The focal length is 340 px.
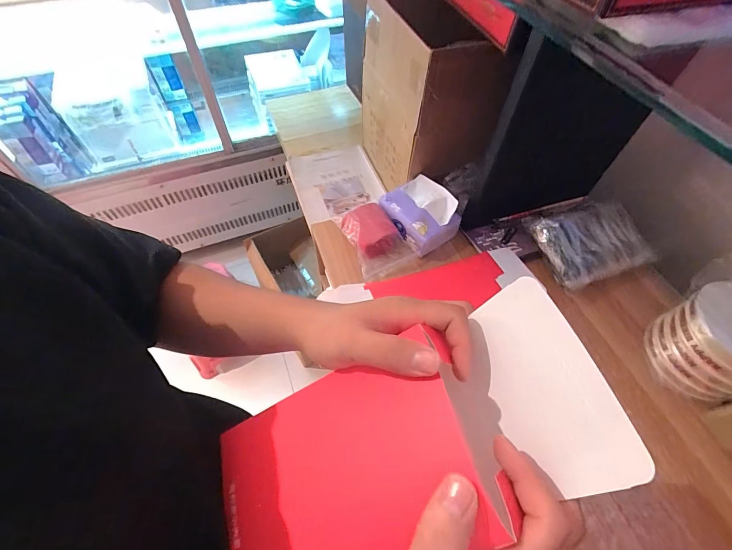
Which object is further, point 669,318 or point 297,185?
point 297,185

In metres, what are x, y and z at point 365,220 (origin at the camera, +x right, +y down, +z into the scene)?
(0.000, -0.102, 0.647)

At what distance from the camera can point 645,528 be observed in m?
0.44

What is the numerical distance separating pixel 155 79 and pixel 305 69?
0.55 m

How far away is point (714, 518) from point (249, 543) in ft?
1.93

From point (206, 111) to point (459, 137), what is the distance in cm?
116.5

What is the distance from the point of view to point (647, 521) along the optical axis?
447 millimetres

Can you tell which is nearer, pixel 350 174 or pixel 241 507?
pixel 241 507

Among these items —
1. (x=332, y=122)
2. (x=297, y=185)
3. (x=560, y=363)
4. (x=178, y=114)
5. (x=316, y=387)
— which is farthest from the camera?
(x=178, y=114)

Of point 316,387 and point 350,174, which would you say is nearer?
point 316,387

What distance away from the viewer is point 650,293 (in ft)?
2.10

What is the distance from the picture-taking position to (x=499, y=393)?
0.727 ft

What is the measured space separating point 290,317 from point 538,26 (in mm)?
433

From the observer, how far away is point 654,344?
1.758 ft

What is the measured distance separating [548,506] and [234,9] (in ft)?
4.84

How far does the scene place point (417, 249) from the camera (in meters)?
0.64

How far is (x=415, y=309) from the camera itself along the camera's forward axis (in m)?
0.22

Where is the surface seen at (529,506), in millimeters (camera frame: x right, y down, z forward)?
(79, 112, 166)

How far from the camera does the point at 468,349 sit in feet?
0.70

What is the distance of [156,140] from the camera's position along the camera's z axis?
116.0cm

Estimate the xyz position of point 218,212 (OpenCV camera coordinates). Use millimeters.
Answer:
(-587, -250, 1361)

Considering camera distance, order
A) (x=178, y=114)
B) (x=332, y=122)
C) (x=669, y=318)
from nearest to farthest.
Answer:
1. (x=669, y=318)
2. (x=332, y=122)
3. (x=178, y=114)

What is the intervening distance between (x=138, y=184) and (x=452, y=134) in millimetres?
1079
